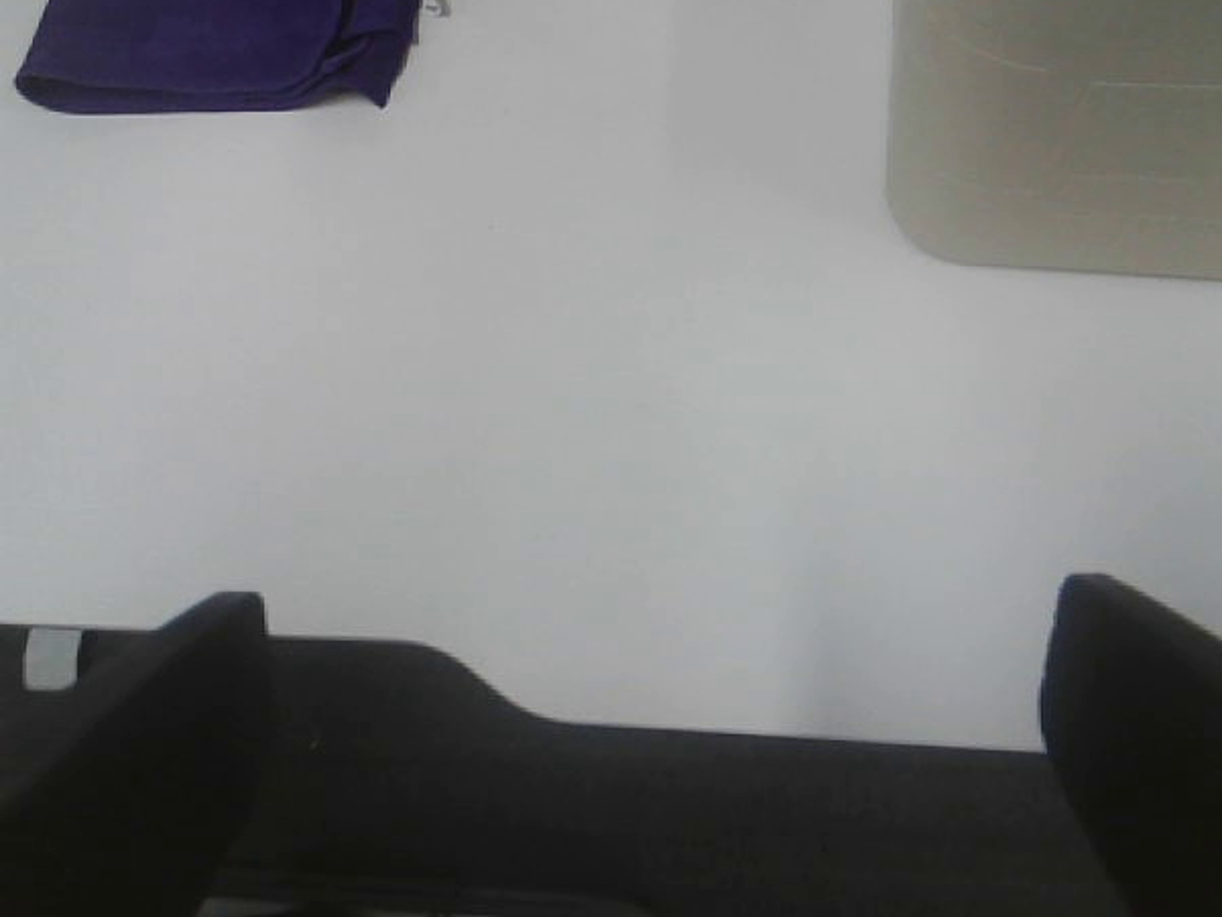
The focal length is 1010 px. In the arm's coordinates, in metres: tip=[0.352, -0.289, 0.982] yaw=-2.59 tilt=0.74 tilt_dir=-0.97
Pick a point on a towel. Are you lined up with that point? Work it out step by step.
Towel: pixel (151, 27)
Spot straight below the gripper: (663, 745)
Gap right in the image ≈ -0.222 m
Gap up in the image ≈ 0.296 m
Image right, in the arm's axes = (cos(yaw), sin(yaw)) = (cos(-2.59), sin(-2.59)) = (-0.852, -0.524)
Image up, in the arm's axes = (-sin(yaw), cos(yaw)) = (0.524, -0.852)
Move = gap right * image right + gap up * image up = -0.222 * (-0.852, -0.524) + 0.296 * (0.524, -0.852) = (0.344, -0.136) m
Target = tip + move = (0.352, -0.289) + (0.344, -0.136) = (0.696, -0.425) m
Distance to move = sqrt(0.344^2 + (-0.136)^2) = 0.370 m
Lined up (within 0.02 m)? 0.370 >= 0.02, so no
